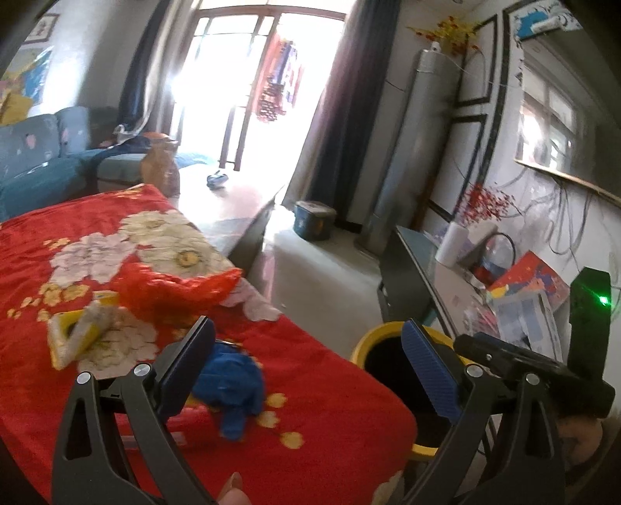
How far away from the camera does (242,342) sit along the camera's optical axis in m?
0.236

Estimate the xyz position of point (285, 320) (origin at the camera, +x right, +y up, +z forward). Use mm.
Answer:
(-28, -77, 274)

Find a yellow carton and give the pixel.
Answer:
(74, 334)

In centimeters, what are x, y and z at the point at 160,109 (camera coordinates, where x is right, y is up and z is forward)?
(-164.9, 161.3, 189.0)

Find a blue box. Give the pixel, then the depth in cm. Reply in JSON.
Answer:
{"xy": [314, 218], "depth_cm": 180.0}

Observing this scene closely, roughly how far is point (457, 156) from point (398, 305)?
1.220 meters

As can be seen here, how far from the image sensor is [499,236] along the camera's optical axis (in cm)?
85.2

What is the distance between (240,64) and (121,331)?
2.632m

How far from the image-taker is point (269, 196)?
126.8 cm

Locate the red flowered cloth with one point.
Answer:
(97, 240)

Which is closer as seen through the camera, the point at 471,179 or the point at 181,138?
the point at 471,179

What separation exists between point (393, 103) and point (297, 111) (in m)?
1.244

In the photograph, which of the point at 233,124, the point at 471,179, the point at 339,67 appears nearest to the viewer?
the point at 471,179

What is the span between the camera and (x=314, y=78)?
2181mm

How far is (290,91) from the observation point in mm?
2290

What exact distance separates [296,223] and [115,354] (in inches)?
71.50

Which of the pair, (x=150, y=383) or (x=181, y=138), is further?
(x=181, y=138)

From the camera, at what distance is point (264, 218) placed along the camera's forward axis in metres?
1.266

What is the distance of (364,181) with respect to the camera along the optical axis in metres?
1.994

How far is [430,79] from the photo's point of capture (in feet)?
4.066
